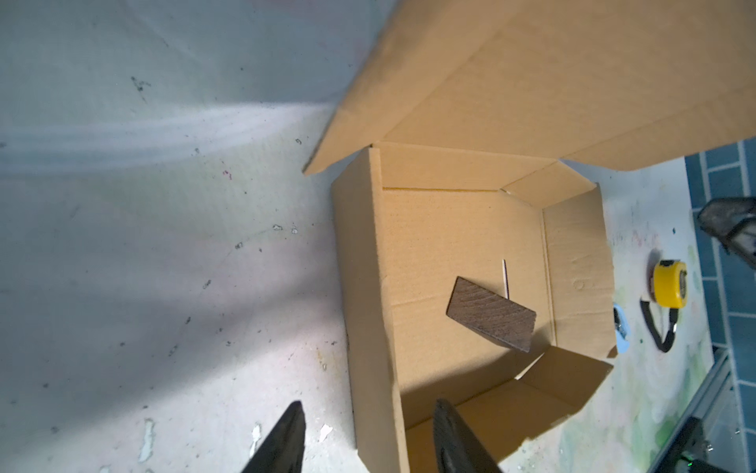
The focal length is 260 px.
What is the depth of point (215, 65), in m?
0.136
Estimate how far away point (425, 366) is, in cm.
18.3
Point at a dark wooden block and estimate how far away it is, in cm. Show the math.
Position in the image: (490, 317)
Edges: (483, 337), (501, 295)
Size in the image = sqrt((501 - 483)^2 + (337 - 295)^2) = 46 px
Actual size ≈ 3.3 cm
Distance from the camera = focal length * actual size / size in the image = 260 * 3.3 / 46 = 18.7 cm
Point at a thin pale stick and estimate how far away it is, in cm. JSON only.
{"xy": [505, 283], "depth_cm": 22.6}
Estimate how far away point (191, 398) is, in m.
0.124
